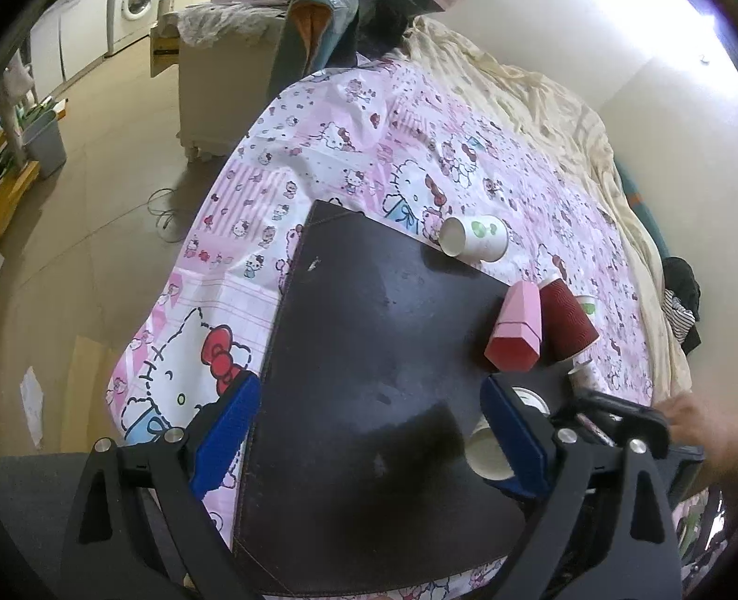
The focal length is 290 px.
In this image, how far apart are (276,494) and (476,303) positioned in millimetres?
320

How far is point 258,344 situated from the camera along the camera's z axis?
0.230 m

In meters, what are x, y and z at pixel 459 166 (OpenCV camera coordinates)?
(0.174, -0.256, 0.494)

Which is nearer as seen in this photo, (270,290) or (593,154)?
(270,290)

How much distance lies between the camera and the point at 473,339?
1.104 feet

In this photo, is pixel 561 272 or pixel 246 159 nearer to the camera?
pixel 246 159

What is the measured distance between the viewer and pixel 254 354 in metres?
0.224

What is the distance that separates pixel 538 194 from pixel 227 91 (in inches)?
32.32

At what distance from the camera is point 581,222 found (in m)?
0.664

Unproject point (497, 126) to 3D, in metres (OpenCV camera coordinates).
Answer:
(0.406, -0.547, 0.724)

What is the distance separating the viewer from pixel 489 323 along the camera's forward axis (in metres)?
0.360

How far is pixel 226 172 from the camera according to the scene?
287 millimetres

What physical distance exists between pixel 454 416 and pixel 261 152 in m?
0.383

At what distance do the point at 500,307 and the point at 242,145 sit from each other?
0.413m

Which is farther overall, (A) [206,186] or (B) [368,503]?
(A) [206,186]

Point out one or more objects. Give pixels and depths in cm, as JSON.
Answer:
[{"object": "pink counter cover", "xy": [349, 150], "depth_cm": 36.7}, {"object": "ribbed red cup", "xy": [567, 323], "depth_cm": 36.1}, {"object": "pink-and-red carton", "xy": [515, 330], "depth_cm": 29.7}]

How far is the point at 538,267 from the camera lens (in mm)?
476

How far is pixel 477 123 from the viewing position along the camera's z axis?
2.146 feet
